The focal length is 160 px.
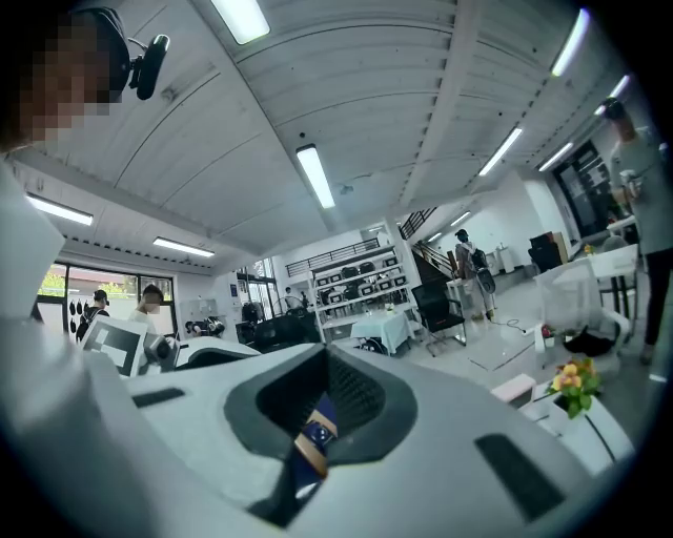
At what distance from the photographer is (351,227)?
3.630 metres

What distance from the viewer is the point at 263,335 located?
935mm

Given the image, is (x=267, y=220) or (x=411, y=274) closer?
(x=267, y=220)

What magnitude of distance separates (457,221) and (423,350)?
4134 millimetres

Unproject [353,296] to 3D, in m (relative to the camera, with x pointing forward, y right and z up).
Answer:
(3.133, 0.518, -0.568)

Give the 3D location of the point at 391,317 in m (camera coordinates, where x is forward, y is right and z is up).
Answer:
(2.138, 0.915, -0.709)

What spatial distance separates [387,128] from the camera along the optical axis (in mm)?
1482

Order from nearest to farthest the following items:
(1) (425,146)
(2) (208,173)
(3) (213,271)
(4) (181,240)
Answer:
(2) (208,173) → (1) (425,146) → (4) (181,240) → (3) (213,271)

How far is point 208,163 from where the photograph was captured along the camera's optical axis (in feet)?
4.329

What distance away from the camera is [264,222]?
288.2cm

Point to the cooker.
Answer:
(319,420)

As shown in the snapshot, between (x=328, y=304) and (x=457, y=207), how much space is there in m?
4.427

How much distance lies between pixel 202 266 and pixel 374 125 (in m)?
4.982

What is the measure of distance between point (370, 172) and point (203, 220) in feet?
9.295

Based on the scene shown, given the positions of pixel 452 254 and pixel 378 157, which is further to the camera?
pixel 452 254

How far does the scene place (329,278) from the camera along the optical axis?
10.592ft

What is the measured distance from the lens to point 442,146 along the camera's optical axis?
1.785 metres

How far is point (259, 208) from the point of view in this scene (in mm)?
2427
